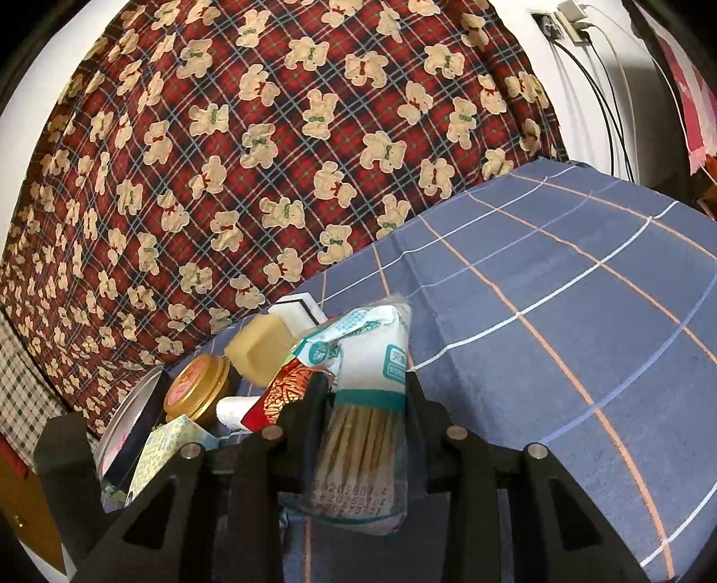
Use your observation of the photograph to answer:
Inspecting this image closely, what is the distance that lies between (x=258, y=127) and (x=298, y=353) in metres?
0.383

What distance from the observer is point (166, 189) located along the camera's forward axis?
34.1 cm

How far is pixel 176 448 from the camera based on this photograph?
0.606ft

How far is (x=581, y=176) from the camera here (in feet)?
0.846

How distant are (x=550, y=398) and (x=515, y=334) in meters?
0.057

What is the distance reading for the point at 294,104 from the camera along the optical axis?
1.063 feet

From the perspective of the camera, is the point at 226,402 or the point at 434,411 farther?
the point at 226,402

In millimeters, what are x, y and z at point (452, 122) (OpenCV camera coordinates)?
(146, -300, 351)

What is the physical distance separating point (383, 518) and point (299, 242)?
43.1 centimetres

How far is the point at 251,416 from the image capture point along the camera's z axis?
17.4cm

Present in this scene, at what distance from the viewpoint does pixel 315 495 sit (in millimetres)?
76

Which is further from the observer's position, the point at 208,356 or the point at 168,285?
the point at 168,285

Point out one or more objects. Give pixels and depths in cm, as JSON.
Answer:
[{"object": "cotton-swab packet", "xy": [363, 426], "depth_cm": 9.2}, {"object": "blue checked bed", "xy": [560, 314], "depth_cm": 15.6}]

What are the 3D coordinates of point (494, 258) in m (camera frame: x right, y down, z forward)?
(0.130, -0.049, 0.246)

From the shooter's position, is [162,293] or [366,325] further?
[162,293]

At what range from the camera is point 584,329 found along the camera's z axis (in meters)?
0.136

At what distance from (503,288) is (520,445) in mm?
135

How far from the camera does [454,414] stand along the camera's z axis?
151 millimetres
